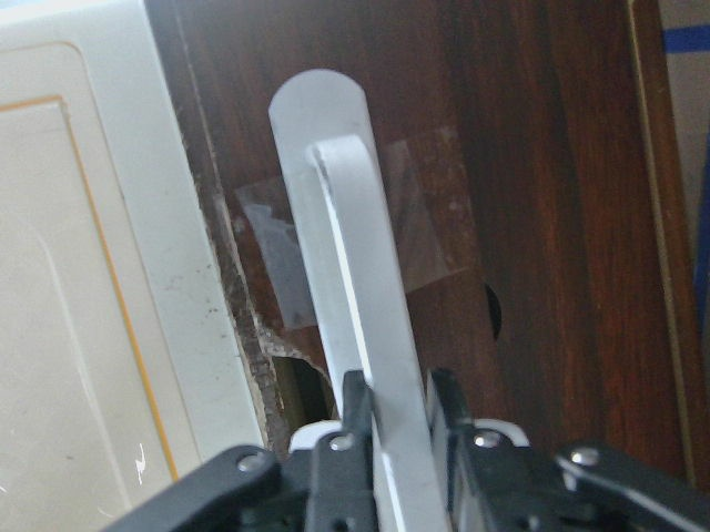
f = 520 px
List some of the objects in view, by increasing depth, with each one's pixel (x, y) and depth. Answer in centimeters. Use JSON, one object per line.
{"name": "white door panel", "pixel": [122, 371], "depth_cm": 21.3}
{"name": "clear tape", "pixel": [423, 262], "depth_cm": 21.7}
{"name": "brown wooden door", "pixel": [533, 133], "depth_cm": 21.8}

